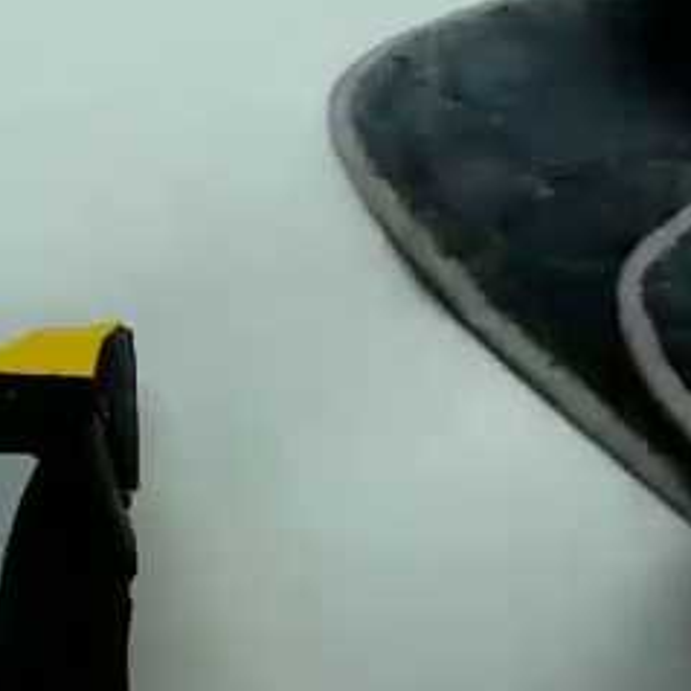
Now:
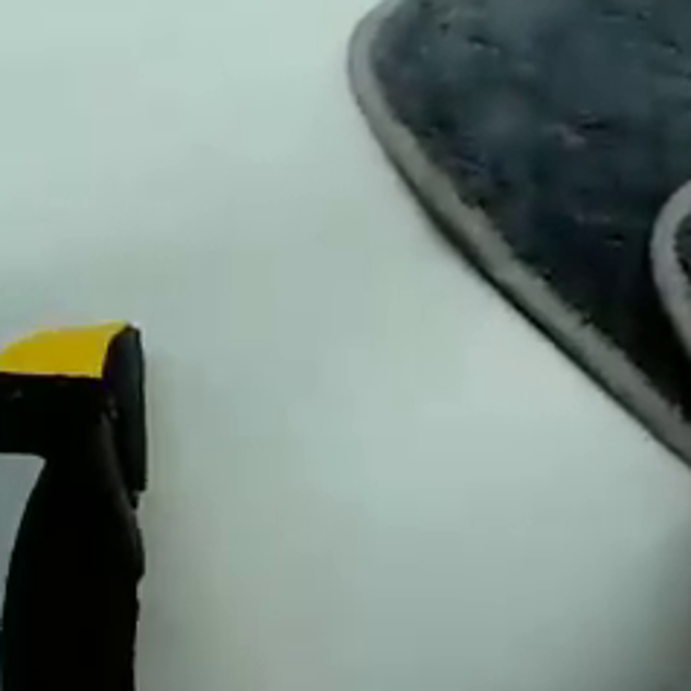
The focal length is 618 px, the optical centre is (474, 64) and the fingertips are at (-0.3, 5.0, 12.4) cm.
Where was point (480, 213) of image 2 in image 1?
[455, 262]
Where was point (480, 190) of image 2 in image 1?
[456, 240]
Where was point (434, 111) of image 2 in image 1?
[411, 165]
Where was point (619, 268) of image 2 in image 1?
[588, 312]
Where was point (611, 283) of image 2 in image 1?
[579, 326]
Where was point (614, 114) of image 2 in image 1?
[582, 165]
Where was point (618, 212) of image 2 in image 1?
[587, 259]
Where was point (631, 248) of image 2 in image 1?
[599, 293]
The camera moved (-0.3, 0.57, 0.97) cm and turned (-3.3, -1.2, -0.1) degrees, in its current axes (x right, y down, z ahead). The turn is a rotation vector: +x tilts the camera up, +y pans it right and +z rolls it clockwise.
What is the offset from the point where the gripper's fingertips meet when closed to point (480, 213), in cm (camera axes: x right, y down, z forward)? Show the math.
Match in image 1: (455, 262)
Lens distortion: small
With the camera's turn undone = (455, 262) rotated by (3.3, 1.2, 0.1) degrees = (468, 223)
Shift in x = 468 - 480 = -12 px
Pixels from centre = 468 - 474 = -6 px
Depth = (focal length · move right - pixels from centre · move ahead) / shift = (618 · (-0.3) - (-6) · 0.97) / (-12) = (-185.4 - (-5.82)) / (-12) = -179.58 / (-12) = 15.0 cm
Right of the camera = (x - centre x) · depth / focal length = (480 - 474) · 15.0 / 618 = 0.1 cm
Down from the camera = (y - centre y) · depth / focal length = (213 - 64) · 15.0 / 618 = 3.6 cm
Offset = (right, down, depth) - fingertips = (0.1, 3.6, 15.0) - (-0.3, 5.0, 12.4) = (0.4, -1.4, 2.6) cm
Between the fingers? no
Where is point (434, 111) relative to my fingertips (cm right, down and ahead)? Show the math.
Match in image 1: (411, 165)
Lens distortion: small
With the camera's turn undone = (411, 165) rotated by (3.3, 1.2, 0.1) degrees = (424, 129)
Shift in y = 129 - 111 = 18 px
Pixels from centre = 129 - 64 = 65 px
Depth = (focal length · move down - pixels from centre · move ahead) / shift = (618 · 0.57 - 65 · 0.97) / 18 = (352.26 - 63.05) / 18 = 289.21 / 18 = 16.1 cm
Right of the camera = (x - centre x) · depth / focal length = (434 - 474) · 16.1 / 618 = -1.0 cm
Down from the camera = (y - centre y) · depth / focal length = (111 - 64) · 16.1 / 618 = 1.2 cm
Offset = (right, down, depth) - fingertips = (-1.0, 1.2, 16.1) - (-0.3, 5.0, 12.4) = (-0.7, -3.8, 3.7) cm
Between the fingers? no
